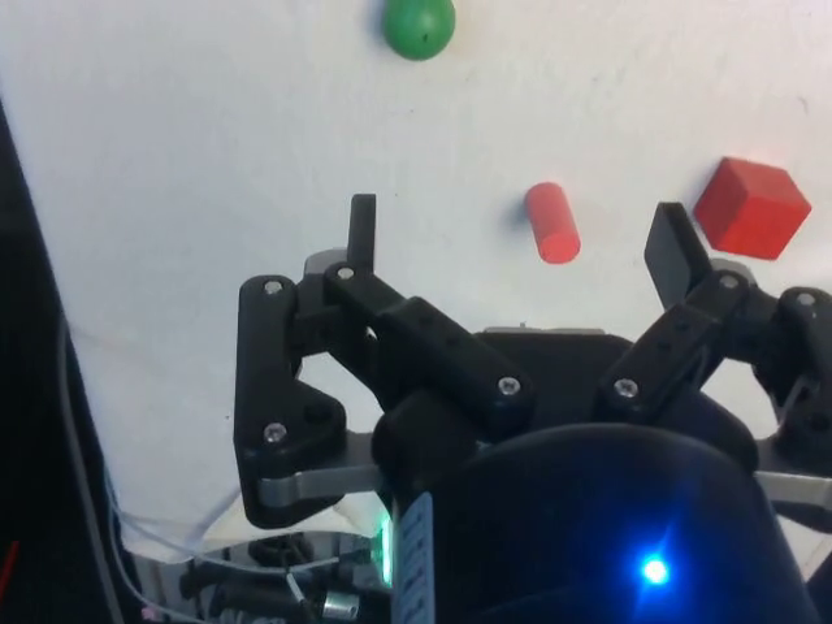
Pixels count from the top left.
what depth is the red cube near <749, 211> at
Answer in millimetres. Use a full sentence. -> Looking through the camera, the red cube near <749, 211> is about 538 mm away.
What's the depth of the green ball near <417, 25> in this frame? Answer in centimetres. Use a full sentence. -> The green ball near <417, 25> is at a depth of 45.3 cm.
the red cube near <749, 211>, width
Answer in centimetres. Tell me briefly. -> The red cube near <749, 211> measures 6.7 cm across.
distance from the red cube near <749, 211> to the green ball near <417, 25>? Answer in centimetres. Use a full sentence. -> Measured in 3D, the distance from the red cube near <749, 211> to the green ball near <417, 25> is 25.7 cm.
